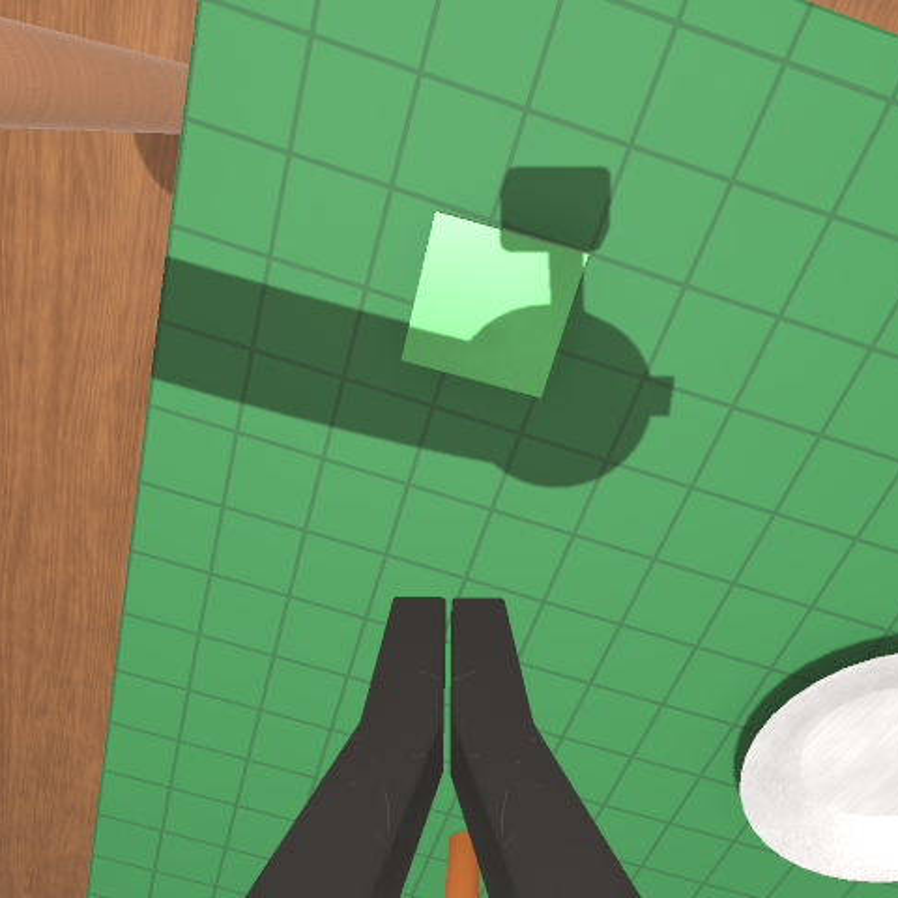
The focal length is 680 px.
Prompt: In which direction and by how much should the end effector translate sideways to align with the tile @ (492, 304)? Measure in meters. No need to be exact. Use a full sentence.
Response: Measured sideways from the fingers, the position of the tile @ (492, 304) is 0.02 m to the right.

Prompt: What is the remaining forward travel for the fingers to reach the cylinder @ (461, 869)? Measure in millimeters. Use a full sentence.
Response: Along the gripper's pointing direction, the cylinder @ (461, 869) lies ahead of the fingertips by 239 mm.

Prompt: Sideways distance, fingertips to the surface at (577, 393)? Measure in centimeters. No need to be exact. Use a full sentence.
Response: Measured sideways from the fingers, the position of the surface at (577, 393) is 7 cm to the right.

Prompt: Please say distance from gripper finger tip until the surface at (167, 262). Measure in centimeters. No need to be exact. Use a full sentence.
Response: Right now, the surface at (167, 262) is 30 cm from the gripper tips.

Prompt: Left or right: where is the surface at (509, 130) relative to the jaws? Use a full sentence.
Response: Relative to the end effector, the surface at (509, 130) falls on the right.

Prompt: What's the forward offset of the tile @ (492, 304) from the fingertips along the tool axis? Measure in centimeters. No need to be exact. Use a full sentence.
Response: The approach-axis offset between the TCP and the tile @ (492, 304) is 24 cm.

